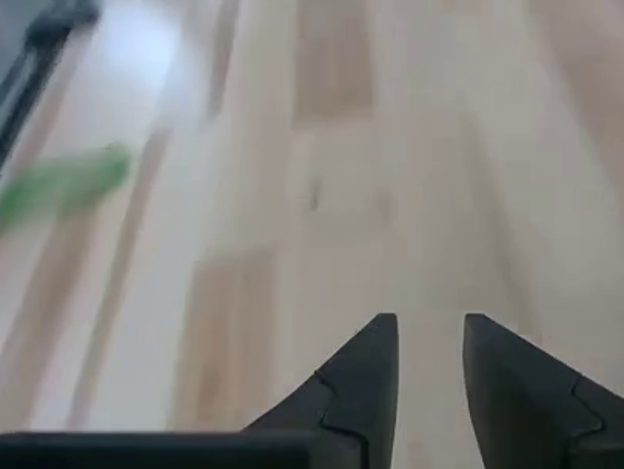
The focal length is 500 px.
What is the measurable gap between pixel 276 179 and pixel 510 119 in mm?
117

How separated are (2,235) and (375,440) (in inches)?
11.23

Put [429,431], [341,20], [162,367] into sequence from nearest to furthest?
1. [429,431]
2. [162,367]
3. [341,20]

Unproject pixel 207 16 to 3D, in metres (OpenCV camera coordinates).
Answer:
(-0.073, -0.156, 0.377)

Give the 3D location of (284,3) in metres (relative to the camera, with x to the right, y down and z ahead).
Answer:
(-0.018, -0.159, 0.356)

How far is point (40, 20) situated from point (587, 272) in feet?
1.481

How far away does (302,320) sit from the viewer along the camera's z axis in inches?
8.00

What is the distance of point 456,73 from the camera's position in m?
0.257

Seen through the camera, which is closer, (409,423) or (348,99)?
(409,423)

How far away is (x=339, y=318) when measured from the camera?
0.650ft

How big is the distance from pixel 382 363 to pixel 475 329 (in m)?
0.025

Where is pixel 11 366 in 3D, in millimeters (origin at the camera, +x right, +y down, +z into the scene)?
(-128, 57, 235)

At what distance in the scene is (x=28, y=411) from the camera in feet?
0.717

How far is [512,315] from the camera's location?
17.5 cm

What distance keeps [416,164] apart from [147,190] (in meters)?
0.142

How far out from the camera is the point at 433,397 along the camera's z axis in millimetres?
168

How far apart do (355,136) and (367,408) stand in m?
0.203

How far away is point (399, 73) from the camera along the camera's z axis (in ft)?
0.891

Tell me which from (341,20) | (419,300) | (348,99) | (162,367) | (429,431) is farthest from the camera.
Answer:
(341,20)

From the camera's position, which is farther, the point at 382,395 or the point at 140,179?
the point at 140,179

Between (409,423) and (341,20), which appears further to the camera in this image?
(341,20)

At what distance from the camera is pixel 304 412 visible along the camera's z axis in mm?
64

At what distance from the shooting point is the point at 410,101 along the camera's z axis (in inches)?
10.11
